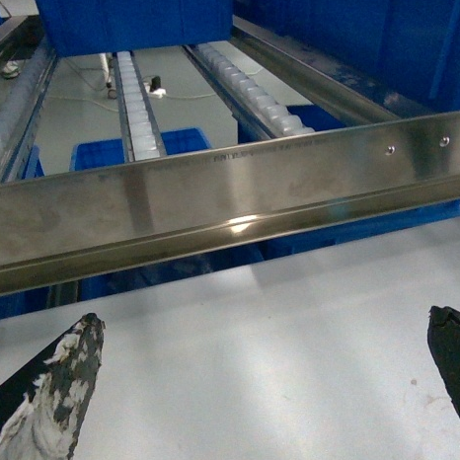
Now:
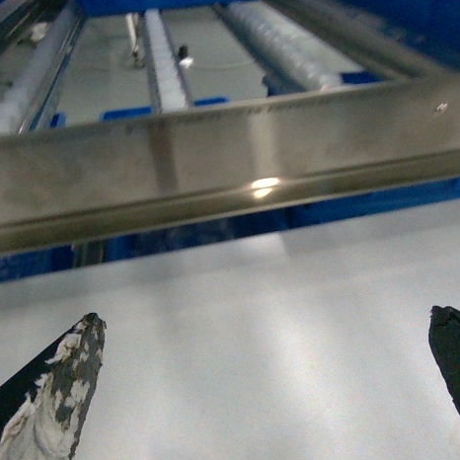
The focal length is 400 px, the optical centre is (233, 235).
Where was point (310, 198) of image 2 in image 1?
[276, 234]
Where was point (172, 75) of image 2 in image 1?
[143, 119]
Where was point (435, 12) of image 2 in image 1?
[385, 59]
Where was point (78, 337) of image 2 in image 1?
on the gripper
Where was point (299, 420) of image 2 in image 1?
[274, 448]
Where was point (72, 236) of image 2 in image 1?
[48, 278]
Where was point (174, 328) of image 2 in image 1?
[150, 363]
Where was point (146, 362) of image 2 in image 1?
[123, 399]
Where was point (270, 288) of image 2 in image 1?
[243, 320]
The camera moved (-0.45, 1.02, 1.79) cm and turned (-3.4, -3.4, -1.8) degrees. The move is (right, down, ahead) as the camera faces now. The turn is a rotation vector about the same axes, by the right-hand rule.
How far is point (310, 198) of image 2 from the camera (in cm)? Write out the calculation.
Match in image 1: (276, 234)
Lens distortion: small
Corrected for the turn = (276, 234) rotated by (3.4, 3.4, 1.8) degrees = (301, 212)
Parallax in y = 212 - 198 = 14 px
Pixels from centre = 212 - 235 = -23 px
Depth = (focal length * move down - pixels from centre * move ahead) / parallax = (400 * 1.02 - (-23) * 1.79) / 14 = (408 - (-41.17)) / 14 = 449.17 / 14 = 32.1 cm
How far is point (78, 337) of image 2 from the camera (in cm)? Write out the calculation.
Match in image 1: it moves with the camera, so can't triangulate
Depth by eye: about 8.5 cm
